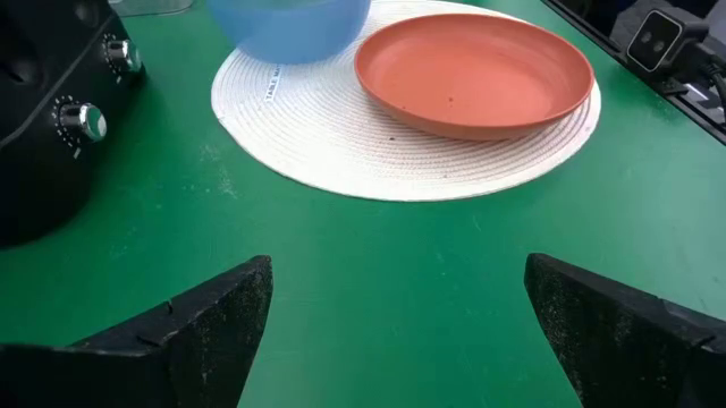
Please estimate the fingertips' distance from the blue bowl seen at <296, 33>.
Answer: 30.5 cm, roughly.
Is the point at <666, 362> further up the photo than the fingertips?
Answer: No.
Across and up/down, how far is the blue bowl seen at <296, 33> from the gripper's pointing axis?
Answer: Move 7.7 cm to the left and 9.2 cm up.
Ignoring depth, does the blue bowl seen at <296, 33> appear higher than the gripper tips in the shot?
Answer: Yes.
